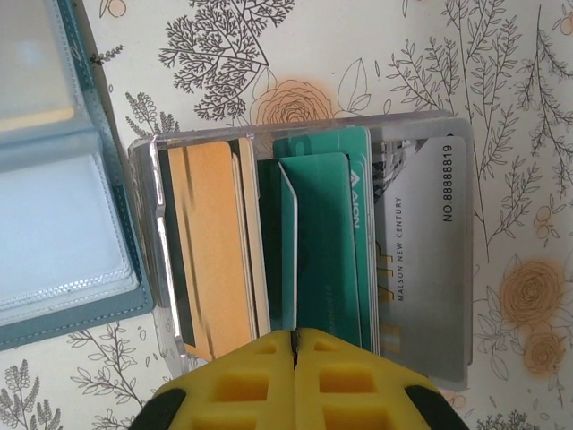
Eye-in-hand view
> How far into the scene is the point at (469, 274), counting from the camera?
Around 11.6 cm.
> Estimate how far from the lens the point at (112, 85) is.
Its depth is about 15.1 cm.
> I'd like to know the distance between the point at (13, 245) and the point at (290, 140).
Somewhere around 12.1 cm.
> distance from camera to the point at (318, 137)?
Somewhere near 12.1 cm.
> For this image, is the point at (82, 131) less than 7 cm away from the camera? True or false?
false
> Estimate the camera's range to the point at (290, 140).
12.9 cm or so.
